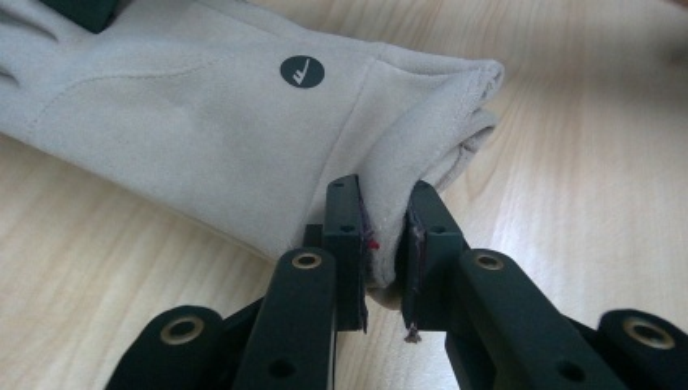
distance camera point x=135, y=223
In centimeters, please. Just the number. 15.5
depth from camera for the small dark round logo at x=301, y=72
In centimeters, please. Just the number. 15.5
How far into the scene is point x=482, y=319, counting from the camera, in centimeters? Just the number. 6.0
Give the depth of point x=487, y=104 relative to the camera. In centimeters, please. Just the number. 19.1
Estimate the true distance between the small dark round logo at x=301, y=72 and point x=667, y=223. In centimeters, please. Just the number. 17.8
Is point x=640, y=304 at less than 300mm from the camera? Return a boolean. true
